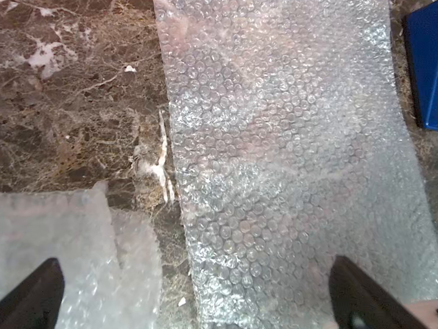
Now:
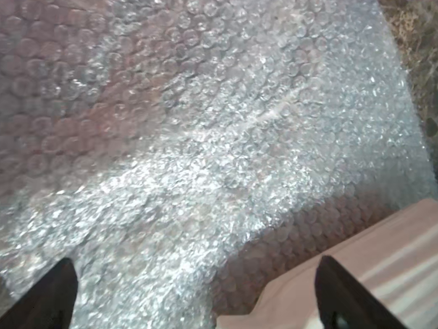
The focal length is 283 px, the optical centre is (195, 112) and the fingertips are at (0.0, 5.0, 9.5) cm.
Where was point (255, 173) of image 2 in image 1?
[322, 209]
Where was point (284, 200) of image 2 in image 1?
[337, 236]
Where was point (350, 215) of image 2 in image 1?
[379, 269]
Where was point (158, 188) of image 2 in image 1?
[266, 195]
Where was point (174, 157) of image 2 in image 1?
[278, 179]
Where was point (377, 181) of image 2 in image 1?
[398, 250]
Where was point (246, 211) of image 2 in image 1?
[314, 232]
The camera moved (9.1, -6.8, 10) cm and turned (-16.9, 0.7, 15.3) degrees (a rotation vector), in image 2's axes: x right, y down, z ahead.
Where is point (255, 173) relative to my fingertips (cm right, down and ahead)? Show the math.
Same point in image 1: (322, 209)
Lens distortion: small
With the camera's turn undone = (322, 209) rotated by (16.9, -0.7, -15.3) degrees = (323, 88)
Disparity in y = 88 − 173 = -85 px
Pixels from centre = 88 − 112 = -24 px
Depth = (focal length × move down − pixels from centre × move ahead) ÷ disparity = (283 × (-6.8) − (-24) × 10) ÷ (-85) = (-1924.4 − (-240)) ÷ (-85) = -1684.4 ÷ (-85) = 19.8 cm
Right of the camera ≈ 4.2 cm
Down from the camera ≈ 4.0 cm
From the fingertips = (right, down, depth) − fingertips = (4.2, 4.0, 19.8) − (0.0, 5.0, 9.5) = (4.2, -1.0, 10.3) cm
Would the fingertips close on that exact spot? no
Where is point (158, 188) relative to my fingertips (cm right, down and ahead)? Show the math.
Same point in image 1: (266, 195)
Lens distortion: small
With the camera's turn undone = (266, 195) rotated by (16.9, -0.7, -15.3) degrees = (268, 90)
Disparity in x = 268 − 158 = 110 px
Pixels from centre = 268 − 195 = 73 px
Depth = (focal length × move right − pixels from centre × move ahead) ÷ disparity = (283 × 9.1 − 73 × 10) ÷ 110 = (2575.3 − 730) ÷ 110 = 1845.3 ÷ 110 = 16.8 cm
Right of the camera ≈ -2.2 cm
Down from the camera ≈ 4.2 cm
From the fingertips = (right, down, depth) − fingertips = (-2.2, 4.2, 16.8) − (0.0, 5.0, 9.5) = (-2.2, -0.8, 7.3) cm
Would the fingertips close on that exact spot? no
